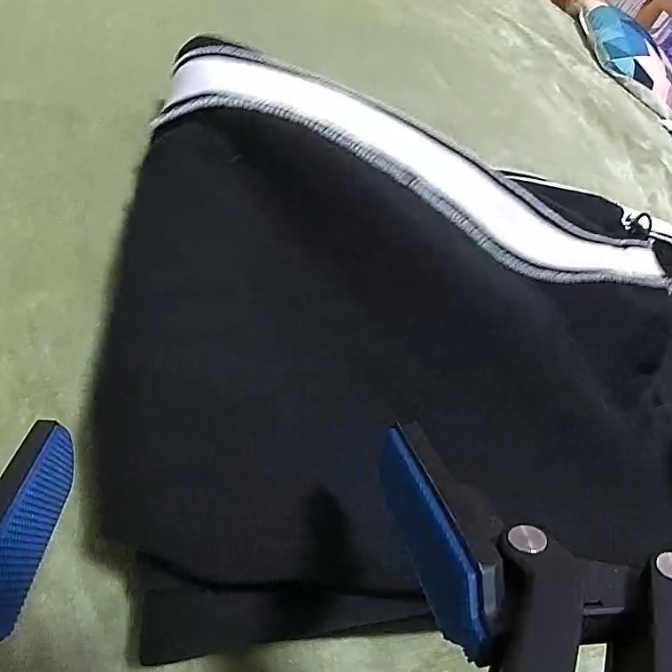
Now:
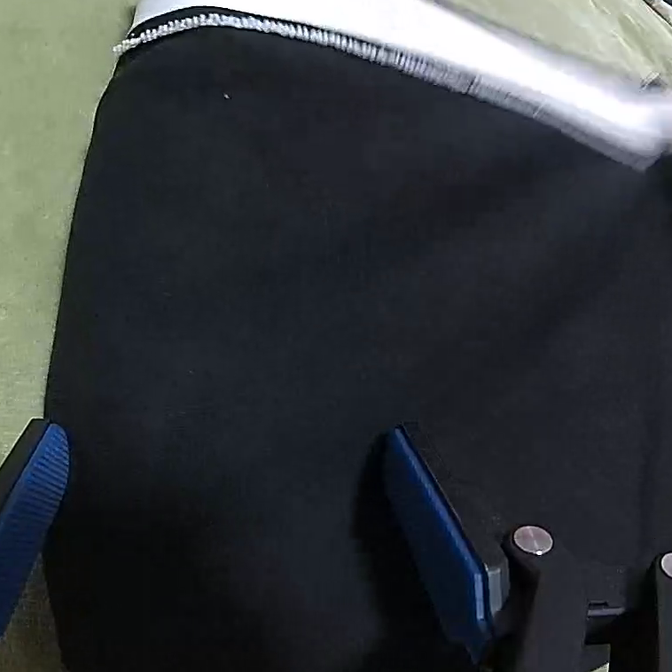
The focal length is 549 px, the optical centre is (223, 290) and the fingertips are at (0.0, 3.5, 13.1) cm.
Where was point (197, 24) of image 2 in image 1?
[216, 103]
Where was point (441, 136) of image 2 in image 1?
[417, 214]
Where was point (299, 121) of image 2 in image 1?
[303, 185]
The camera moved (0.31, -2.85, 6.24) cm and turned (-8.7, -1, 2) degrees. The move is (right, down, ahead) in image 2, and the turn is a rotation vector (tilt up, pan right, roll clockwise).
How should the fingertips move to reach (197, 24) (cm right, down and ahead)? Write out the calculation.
Same point in image 1: (216, 103)
Lens distortion: too large to triangulate
Depth by eye ≈ 15.7 cm
Right of the camera ≈ -0.8 cm
Down from the camera ≈ -8.3 cm
From the fingertips = (right, down, depth) - fingertips = (-0.8, -8.3, 15.7) - (0.0, 3.5, 13.1) = (-0.8, -11.8, 2.6) cm
If I closed now, would that point be between the fingertips? no
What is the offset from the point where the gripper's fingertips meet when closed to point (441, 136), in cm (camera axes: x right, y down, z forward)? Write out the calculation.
Same point in image 1: (417, 214)
Lens distortion: too large to triangulate
Depth by eye ≈ 16.6 cm
Right of the camera ≈ 7.2 cm
Down from the camera ≈ -5.1 cm
From the fingertips = (right, down, depth) - fingertips = (7.2, -5.1, 16.6) - (0.0, 3.5, 13.1) = (7.2, -8.6, 3.5) cm
If I closed now, would that point be between the fingertips? no
